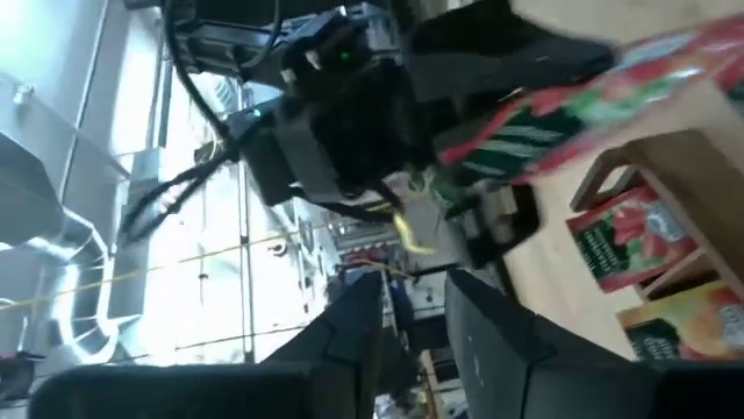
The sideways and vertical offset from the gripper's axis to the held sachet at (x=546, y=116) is 2.0 inches right and 1.7 inches up.
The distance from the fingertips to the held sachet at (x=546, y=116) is 3.1 inches.
